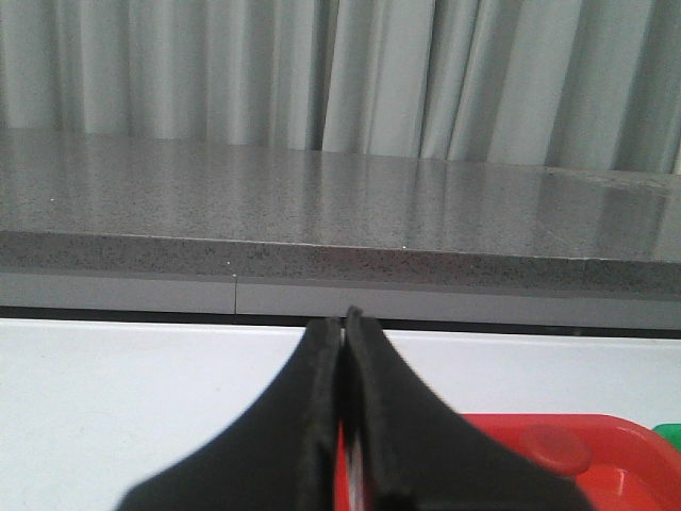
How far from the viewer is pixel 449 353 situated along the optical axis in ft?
1.801

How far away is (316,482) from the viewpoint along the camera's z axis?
62mm

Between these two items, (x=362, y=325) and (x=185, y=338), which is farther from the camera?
(x=185, y=338)

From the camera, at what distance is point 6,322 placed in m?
0.542

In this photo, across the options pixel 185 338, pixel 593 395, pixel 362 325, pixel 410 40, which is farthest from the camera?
pixel 410 40

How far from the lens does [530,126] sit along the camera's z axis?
1095mm

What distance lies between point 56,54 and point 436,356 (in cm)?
96.8

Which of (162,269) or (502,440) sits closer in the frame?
(502,440)

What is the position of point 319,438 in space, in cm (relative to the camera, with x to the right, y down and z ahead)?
(-0.3, 2.8, 7.2)

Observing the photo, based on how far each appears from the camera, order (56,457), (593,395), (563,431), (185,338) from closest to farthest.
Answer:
(56,457), (563,431), (593,395), (185,338)

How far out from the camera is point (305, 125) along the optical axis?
3.589 ft

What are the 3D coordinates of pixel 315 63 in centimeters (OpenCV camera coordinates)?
(-5.3, -34.4, 106.9)

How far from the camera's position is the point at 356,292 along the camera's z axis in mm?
579

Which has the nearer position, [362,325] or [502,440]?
[362,325]

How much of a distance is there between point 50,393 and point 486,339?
0.431 meters

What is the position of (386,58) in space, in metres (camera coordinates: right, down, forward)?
(0.090, -0.347, 1.044)

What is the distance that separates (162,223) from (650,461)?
50.1 cm

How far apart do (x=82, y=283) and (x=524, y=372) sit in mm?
464

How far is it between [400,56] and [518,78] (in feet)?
0.811

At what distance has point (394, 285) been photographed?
1.871 ft

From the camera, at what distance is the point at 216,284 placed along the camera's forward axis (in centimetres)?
56.3

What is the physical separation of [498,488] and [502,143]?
112.1 centimetres

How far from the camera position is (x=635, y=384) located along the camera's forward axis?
0.517 m
